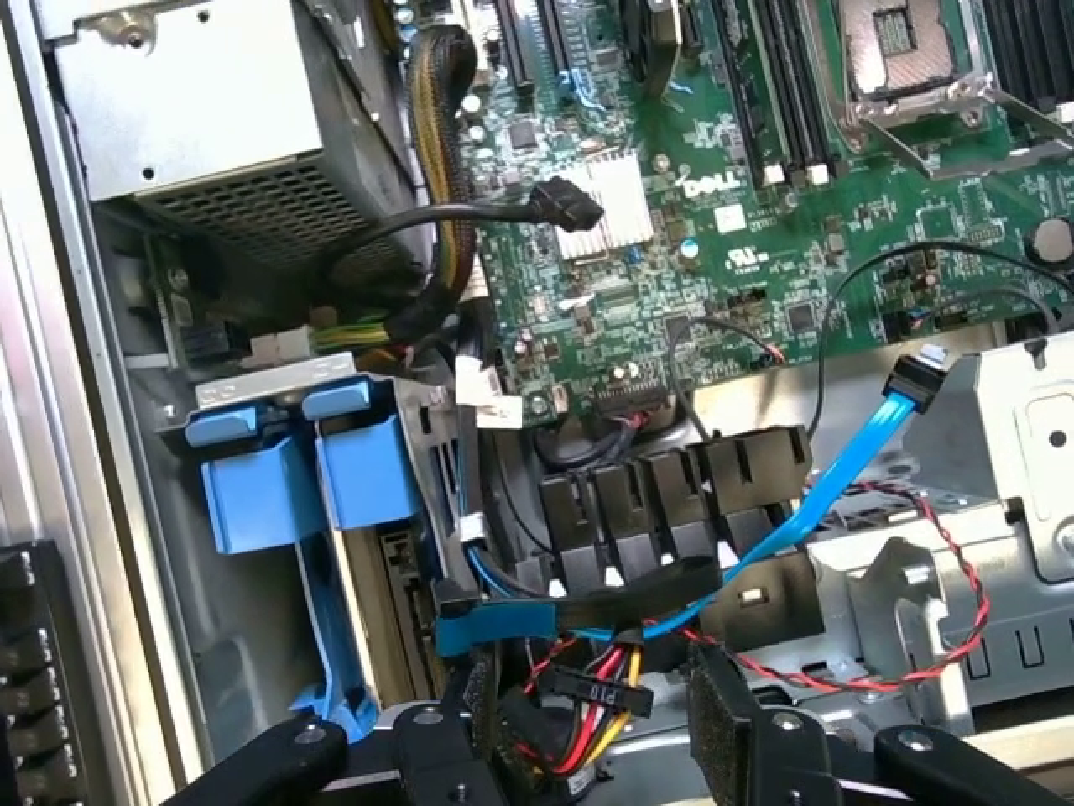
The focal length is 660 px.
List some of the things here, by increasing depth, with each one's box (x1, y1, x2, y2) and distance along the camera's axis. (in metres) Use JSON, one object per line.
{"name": "black cable connector", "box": [540, 665, 654, 717], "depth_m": 0.149}
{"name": "silver heat sink", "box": [55, 0, 414, 269], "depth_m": 0.169}
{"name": "blue plastic latch", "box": [302, 379, 371, 421], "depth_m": 0.172}
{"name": "blue plastic latch", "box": [185, 406, 258, 448], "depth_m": 0.174}
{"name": "blue plastic latch", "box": [317, 415, 420, 529], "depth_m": 0.179}
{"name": "blue plastic latch", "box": [201, 437, 327, 554], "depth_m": 0.180}
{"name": "silver metal bracket", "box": [847, 537, 973, 735], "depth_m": 0.196}
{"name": "black cable connector", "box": [884, 354, 946, 415], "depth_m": 0.197}
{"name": "blue flat cable", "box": [467, 391, 916, 643], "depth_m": 0.198}
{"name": "blue plastic latch", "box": [292, 536, 378, 742], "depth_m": 0.204}
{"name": "black cable connector", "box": [529, 176, 604, 232], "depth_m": 0.244}
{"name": "black memory slot", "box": [495, 0, 534, 96], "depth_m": 0.306}
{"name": "black memory slot", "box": [755, 0, 829, 171], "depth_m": 0.306}
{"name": "silver metal bracket", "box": [858, 74, 1074, 181], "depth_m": 0.307}
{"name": "black memory slot", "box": [710, 0, 764, 186], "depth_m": 0.307}
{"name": "silver CPU socket", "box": [842, 0, 957, 101], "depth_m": 0.311}
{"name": "green motherboard", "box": [461, 0, 1074, 425], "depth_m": 0.315}

